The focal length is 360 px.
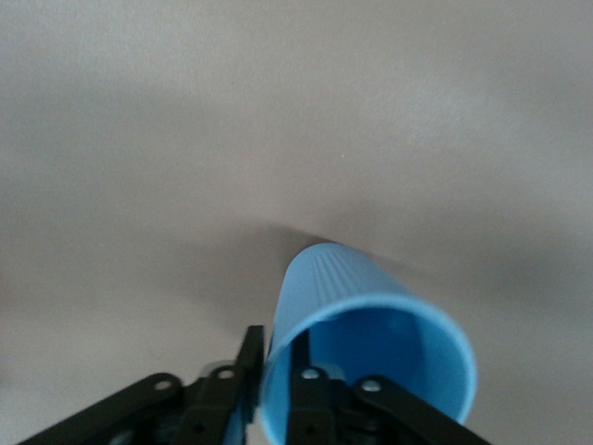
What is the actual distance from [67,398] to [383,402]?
0.798 feet

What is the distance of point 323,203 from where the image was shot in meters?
0.216

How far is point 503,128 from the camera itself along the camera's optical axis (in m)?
0.206

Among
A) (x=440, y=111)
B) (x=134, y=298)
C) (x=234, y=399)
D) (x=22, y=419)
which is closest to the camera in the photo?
(x=234, y=399)

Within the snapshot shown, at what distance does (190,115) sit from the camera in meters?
0.202

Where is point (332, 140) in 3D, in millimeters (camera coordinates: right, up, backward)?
(19, 50, -207)

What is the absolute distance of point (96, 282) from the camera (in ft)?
0.739

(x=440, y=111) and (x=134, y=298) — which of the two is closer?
(x=440, y=111)

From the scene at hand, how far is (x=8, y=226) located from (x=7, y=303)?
0.052 meters

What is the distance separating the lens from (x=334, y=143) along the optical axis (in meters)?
0.207

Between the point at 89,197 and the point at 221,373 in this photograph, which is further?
the point at 89,197

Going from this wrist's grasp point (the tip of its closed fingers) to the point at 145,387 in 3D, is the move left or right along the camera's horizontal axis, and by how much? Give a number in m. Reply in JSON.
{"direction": "left", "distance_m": 0.037}

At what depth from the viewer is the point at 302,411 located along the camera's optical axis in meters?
0.092

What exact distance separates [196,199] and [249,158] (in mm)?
40

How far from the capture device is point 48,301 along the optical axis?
0.228m

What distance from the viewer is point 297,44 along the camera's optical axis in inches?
7.64

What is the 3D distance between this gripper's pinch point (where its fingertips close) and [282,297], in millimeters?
38

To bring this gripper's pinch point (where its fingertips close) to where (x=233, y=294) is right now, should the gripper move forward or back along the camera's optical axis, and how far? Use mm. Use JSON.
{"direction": "forward", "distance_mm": 65}

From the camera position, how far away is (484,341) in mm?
239

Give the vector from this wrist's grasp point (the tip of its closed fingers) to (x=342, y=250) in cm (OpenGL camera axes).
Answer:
(3.5, 4.9, -3.9)

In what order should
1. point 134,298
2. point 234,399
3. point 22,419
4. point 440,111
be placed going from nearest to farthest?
point 234,399 → point 440,111 → point 134,298 → point 22,419

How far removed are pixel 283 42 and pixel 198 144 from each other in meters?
0.073

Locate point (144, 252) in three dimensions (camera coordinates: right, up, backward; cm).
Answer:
(-9.6, -1.6, -22.1)

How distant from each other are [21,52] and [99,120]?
0.050 meters

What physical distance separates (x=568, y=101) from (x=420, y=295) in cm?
14.0

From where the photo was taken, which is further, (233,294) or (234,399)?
(233,294)

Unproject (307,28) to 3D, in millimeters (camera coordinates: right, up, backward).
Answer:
(4, 107, -192)
